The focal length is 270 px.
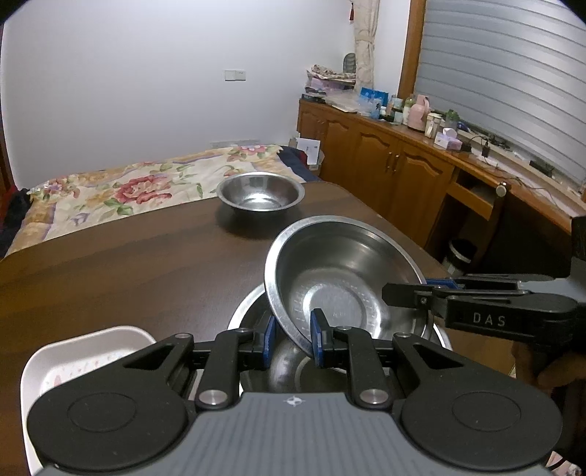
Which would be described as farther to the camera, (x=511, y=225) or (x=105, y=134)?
(x=105, y=134)

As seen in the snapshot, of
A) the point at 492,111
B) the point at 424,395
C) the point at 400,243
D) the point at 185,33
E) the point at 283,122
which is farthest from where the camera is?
the point at 283,122

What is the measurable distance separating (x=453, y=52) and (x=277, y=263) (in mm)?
1987

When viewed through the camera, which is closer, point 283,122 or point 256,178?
point 256,178

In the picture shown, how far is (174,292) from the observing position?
27.8cm

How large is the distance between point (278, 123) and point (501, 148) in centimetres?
175.6

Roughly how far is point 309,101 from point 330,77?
0.282 metres

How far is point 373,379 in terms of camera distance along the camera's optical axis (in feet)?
0.223

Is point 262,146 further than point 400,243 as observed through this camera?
Yes

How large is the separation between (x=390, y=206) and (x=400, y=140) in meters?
0.406

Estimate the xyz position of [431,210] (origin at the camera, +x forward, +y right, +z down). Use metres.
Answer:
(1.297, 0.705, -0.234)

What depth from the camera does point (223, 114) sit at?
6.243ft

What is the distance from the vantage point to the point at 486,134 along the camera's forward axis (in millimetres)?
1257

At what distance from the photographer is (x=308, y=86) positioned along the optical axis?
79.08 inches

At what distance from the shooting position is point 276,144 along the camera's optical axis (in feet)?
7.491

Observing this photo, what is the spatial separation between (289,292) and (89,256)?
0.303 meters

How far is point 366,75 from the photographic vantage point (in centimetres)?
175.6

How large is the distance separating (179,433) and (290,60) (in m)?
2.437

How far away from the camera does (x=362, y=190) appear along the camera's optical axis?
1.757 metres

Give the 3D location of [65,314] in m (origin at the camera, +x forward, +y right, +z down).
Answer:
(0.221, -0.263, 0.068)

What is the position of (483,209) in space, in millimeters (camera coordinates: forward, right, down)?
(1030, 852, -207)

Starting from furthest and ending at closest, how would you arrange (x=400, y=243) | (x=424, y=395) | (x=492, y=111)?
(x=492, y=111), (x=400, y=243), (x=424, y=395)

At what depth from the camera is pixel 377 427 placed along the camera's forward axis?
49 mm
